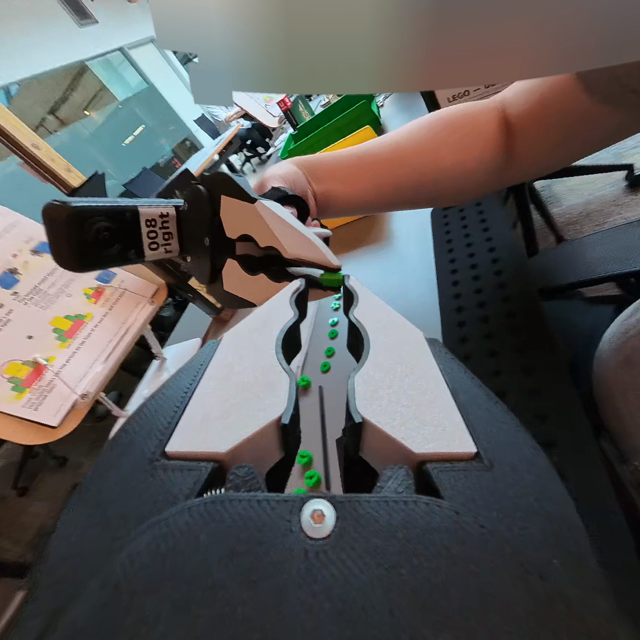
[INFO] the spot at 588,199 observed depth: 1.2 m
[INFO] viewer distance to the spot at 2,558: 2.0 m
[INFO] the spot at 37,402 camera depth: 0.5 m
